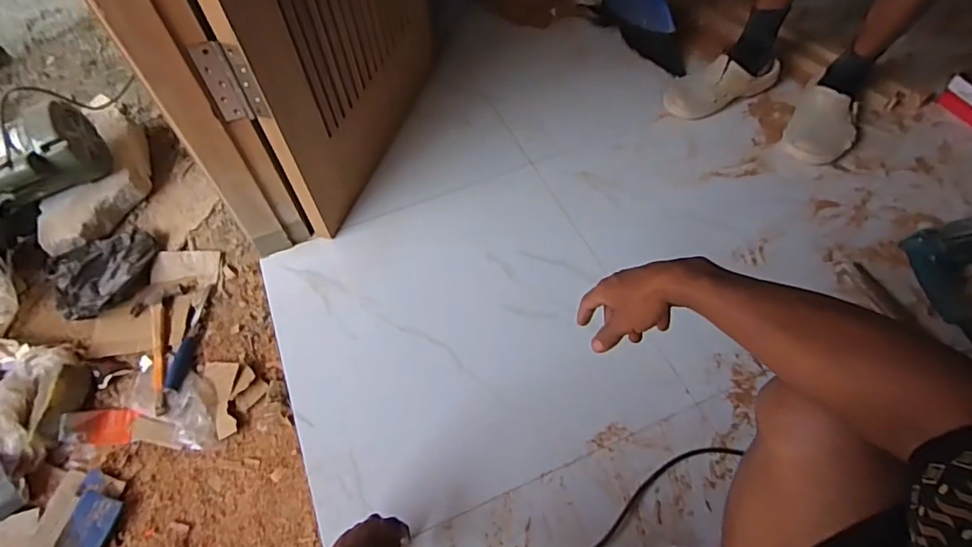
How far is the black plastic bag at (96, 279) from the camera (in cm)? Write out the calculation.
Edges: (55, 296), (159, 250)
Physical span ≈ 22.5 cm
Span in the image = √((159 − 55)² + (296 − 250)²) = 114 px
Focal length ≈ 530 px
Depth = focal length × physical span / span in the image = 530 × 22.5 / 114 = 104.6 cm
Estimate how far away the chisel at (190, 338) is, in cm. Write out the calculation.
Edges: (213, 286), (167, 390)
Physical span ≈ 20.9 cm
Span in the image = √((213 − 167)² + (390 − 286)²) = 114 px
Depth = focal length × physical span / span in the image = 530 × 20.9 / 114 = 97.2 cm
